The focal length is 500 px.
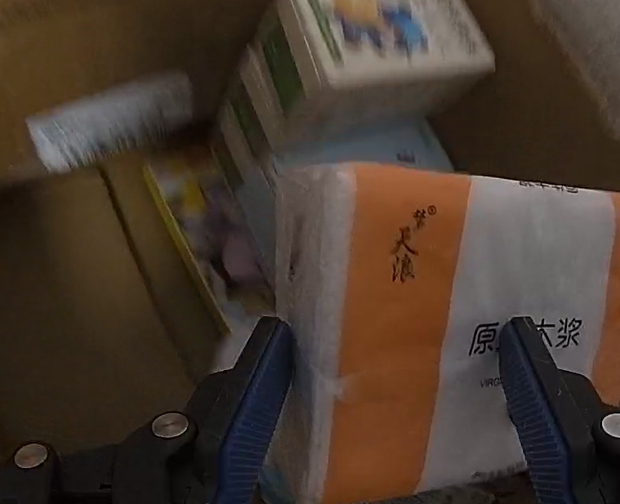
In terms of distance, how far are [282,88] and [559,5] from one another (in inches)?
5.16

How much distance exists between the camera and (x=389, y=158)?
24.4 centimetres

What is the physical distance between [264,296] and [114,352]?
3.69 inches

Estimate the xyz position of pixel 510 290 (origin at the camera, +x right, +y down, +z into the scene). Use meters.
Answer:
(0.049, 0.010, 0.117)

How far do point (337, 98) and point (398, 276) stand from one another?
10.3 cm

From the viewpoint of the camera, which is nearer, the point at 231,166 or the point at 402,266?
the point at 402,266

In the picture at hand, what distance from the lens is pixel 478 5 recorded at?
209 millimetres

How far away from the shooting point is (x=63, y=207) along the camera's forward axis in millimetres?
276

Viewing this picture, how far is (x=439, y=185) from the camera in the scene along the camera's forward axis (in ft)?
0.36

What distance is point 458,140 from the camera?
0.25 meters

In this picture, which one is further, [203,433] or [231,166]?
[231,166]

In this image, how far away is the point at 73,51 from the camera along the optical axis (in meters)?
0.17

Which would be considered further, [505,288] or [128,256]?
[128,256]

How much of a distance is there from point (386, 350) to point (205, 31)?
16.6cm

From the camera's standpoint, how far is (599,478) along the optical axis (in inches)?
2.52

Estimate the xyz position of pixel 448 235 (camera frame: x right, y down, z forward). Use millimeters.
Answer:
(31, -4, 110)

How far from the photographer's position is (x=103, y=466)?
0.08 meters

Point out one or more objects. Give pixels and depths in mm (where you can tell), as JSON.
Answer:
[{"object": "open cardboard box", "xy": [32, 311], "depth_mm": 255}, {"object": "white-and-green carton", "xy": [383, 42], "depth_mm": 186}, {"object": "yellow-edged booklet", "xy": [195, 221], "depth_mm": 288}, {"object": "orange-and-white tissue pack", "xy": [465, 311], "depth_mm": 114}, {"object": "white tube", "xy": [113, 123], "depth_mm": 223}, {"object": "light blue pack", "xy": [367, 156]}]
